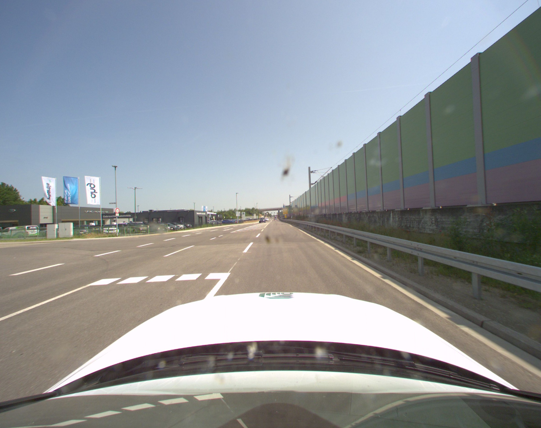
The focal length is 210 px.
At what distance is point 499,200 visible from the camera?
19.4ft

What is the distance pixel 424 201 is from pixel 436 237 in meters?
2.95

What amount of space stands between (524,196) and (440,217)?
2.47 metres

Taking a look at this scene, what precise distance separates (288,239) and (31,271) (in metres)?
10.8

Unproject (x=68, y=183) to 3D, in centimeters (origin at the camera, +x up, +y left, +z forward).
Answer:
(388, 2624, 2777)

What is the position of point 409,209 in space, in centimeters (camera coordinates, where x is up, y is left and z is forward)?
(23, -680, 1017)

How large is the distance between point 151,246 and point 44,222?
55.5 m

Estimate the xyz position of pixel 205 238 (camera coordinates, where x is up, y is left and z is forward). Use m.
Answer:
(-1.80, 4.74, 15.61)

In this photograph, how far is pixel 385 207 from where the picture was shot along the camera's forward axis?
12082 millimetres

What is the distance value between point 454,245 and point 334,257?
10.7ft

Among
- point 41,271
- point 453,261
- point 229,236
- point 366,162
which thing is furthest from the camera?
point 229,236

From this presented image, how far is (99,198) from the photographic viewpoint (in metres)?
28.4

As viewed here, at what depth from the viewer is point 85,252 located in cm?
1154

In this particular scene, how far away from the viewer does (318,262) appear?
6.46 m

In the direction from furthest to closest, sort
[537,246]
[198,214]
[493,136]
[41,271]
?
[198,214], [41,271], [493,136], [537,246]

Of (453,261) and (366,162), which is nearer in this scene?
(453,261)

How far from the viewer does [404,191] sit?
10.3 metres

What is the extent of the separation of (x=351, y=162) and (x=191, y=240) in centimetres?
1378

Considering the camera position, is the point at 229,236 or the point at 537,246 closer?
the point at 537,246

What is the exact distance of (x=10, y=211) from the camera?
44.6 m

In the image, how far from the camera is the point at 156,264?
708cm

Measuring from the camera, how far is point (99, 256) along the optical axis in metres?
10.0

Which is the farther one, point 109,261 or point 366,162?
point 366,162
